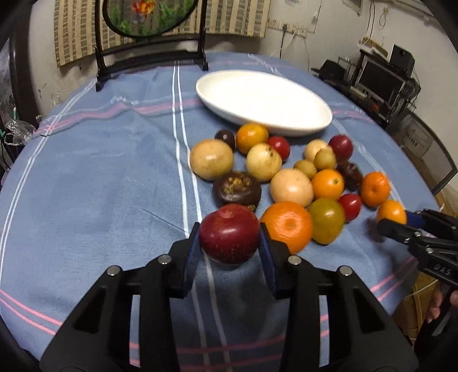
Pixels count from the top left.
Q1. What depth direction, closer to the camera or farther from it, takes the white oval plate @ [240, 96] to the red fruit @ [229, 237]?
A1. closer

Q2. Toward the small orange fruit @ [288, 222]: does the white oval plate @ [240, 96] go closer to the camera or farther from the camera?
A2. closer

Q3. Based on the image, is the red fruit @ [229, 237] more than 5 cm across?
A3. no

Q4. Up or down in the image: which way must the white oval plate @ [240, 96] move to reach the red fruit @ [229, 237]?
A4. down

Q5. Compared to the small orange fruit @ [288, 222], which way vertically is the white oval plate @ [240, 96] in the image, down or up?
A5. up

